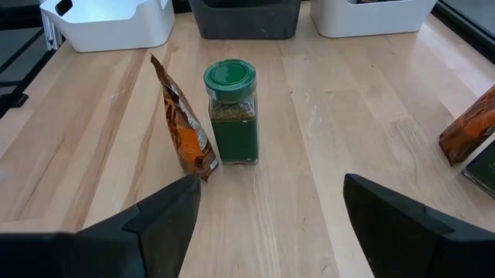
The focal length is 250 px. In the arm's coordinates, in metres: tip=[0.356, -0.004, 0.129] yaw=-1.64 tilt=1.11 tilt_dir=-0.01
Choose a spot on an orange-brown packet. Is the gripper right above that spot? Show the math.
Orange-brown packet: pixel (184, 131)
Where the gripper would land: (279, 271)
Error right in the picture ~ -0.072 m
Error up in the picture ~ 0.089 m
Picture right, in the arm's axes = (cos(yaw), sin(yaw)) = (cos(-1.64), sin(-1.64)) = (-0.069, -0.998)
Picture up, in the arm's axes = (-sin(yaw), cos(yaw)) = (0.998, -0.069)
Move = error right * picture right + error up * picture up = -0.072 * (-0.069, -0.998) + 0.089 * (0.998, -0.069) = (0.094, 0.066) m
New position = tip + move = (0.356, -0.004) + (0.094, 0.066) = (0.450, 0.062) m
Length of the move = sqrt(0.094**2 + 0.066**2) = 0.115 m
Lined up (within 0.02 m)? 0.115 >= 0.02, so no
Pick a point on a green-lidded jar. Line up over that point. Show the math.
Green-lidded jar: pixel (230, 112)
Where the gripper would land: (279, 271)
Error right in the picture ~ -0.032 m
Error up in the picture ~ 0.105 m
Picture right, in the arm's axes = (cos(yaw), sin(yaw)) = (cos(-1.64), sin(-1.64)) = (-0.069, -0.998)
Picture up, in the arm's axes = (-sin(yaw), cos(yaw)) = (0.998, -0.069)
Move = error right * picture right + error up * picture up = -0.032 * (-0.069, -0.998) + 0.105 * (0.998, -0.069) = (0.107, 0.025) m
New position = tip + move = (0.356, -0.004) + (0.107, 0.025) = (0.463, 0.021) m
Length of the move = sqrt(0.107**2 + 0.025**2) = 0.110 m
Lined up to begin with (within 0.02 m)? 0.110 >= 0.02, so no
